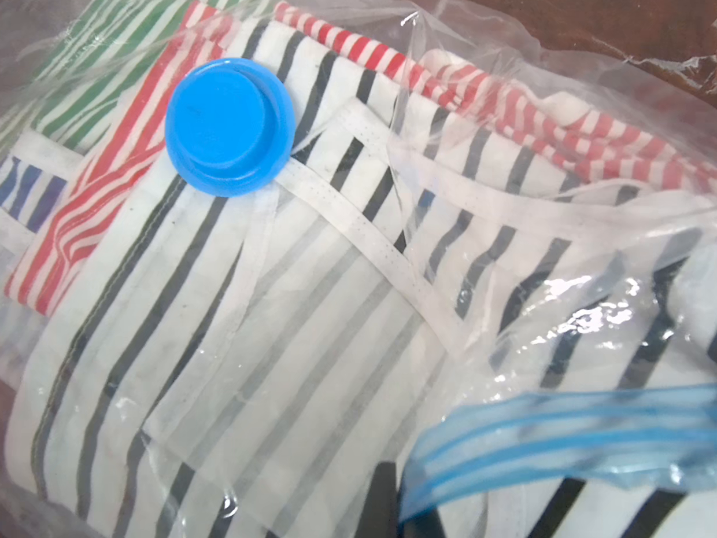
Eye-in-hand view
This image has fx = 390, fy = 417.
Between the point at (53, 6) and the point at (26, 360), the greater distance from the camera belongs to the point at (53, 6).
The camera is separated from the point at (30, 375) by 17.7 centimeters.
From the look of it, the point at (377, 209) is 16.2 centimeters from the camera.
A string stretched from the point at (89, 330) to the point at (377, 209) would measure 12.5 centimeters.
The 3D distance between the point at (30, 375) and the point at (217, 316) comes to 8.4 centimeters.
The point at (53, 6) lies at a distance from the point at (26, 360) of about 20.3 centimeters.
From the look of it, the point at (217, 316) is 16.4 centimeters from the camera.
